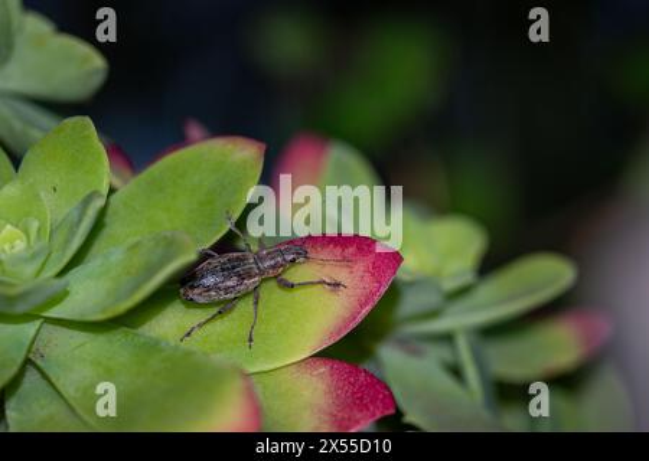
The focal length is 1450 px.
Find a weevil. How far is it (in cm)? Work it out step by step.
Pixel: (243, 277)
Endpoints: (180, 294), (341, 260)
Size in the image = sqrt((341 - 180)**2 + (294 - 260)**2) = 165 px
Actual size ~ 1.3 cm
Distance from the camera = focal length * actual size / size in the image = 1450 * 1.3 / 165 = 11.4 cm
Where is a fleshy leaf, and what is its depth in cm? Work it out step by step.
Pixel: (281, 306)
Endpoints: (126, 323), (394, 274)
Size in the image = sqrt((394 - 126)**2 + (323 - 274)**2) = 272 px
Actual size ~ 2.0 cm
Distance from the camera = focal length * actual size / size in the image = 1450 * 2.0 / 272 = 10.7 cm
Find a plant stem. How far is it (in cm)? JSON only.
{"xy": [473, 370], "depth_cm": 12.5}
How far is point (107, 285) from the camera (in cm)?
10.3
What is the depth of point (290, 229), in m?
0.12
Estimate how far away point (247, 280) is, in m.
0.11
